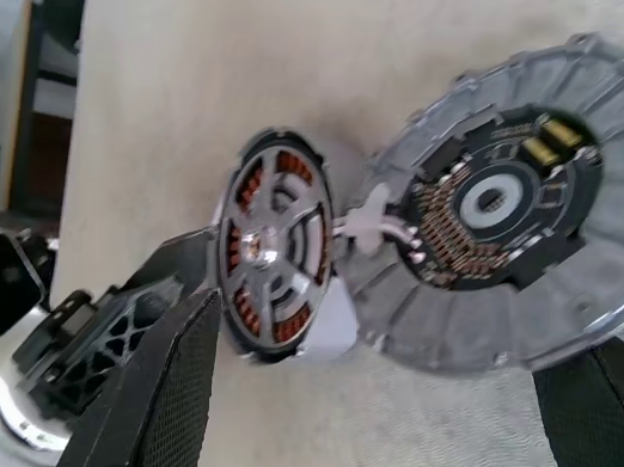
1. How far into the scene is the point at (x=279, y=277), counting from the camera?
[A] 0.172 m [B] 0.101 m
A
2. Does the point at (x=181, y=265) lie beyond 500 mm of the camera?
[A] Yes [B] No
B
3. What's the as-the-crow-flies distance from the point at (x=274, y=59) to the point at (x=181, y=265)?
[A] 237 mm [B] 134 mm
B
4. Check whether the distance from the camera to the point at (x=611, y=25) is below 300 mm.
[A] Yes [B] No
A
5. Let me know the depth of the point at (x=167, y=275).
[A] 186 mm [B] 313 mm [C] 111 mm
A
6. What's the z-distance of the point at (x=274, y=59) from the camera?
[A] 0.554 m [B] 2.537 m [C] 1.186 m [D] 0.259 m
D
